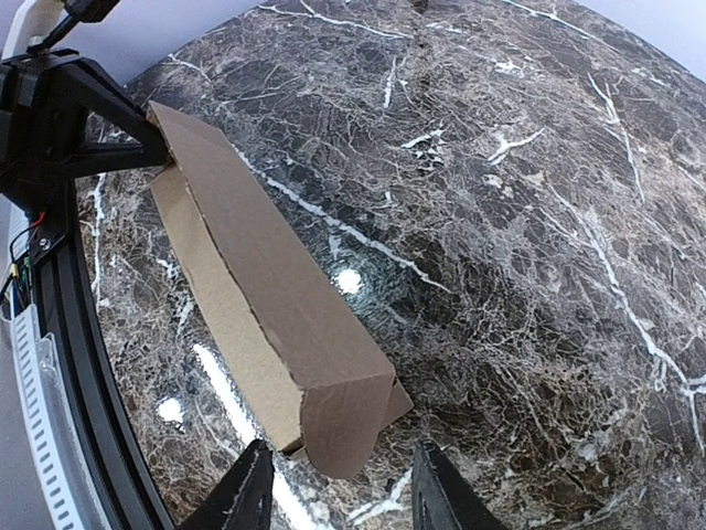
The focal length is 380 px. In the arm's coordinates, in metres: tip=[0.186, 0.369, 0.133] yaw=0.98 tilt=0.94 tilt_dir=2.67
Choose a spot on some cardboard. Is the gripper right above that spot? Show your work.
Cardboard: pixel (314, 378)
Going straight down, the gripper lands at: (379, 452)
Gap right in the image ≈ -0.008 m
Gap up in the image ≈ 0.022 m
Image right, in the arm's axes = (cos(yaw), sin(yaw)) = (cos(0.98), sin(0.98)) = (0.557, 0.830)
Image up, in the arm's axes = (-sin(yaw), cos(yaw)) = (-0.830, 0.557)
Move = gap right × image right + gap up × image up = -0.008 × (0.557, 0.830) + 0.022 × (-0.830, 0.557) = (-0.023, 0.006) m
New position = tip + move = (0.186, 0.369) + (-0.023, 0.006) = (0.163, 0.375) m
Length of the move = √((-0.023)² + 0.006²) = 0.024 m
Lined up (within 0.02 m)? 0.024 ≥ 0.02, so no
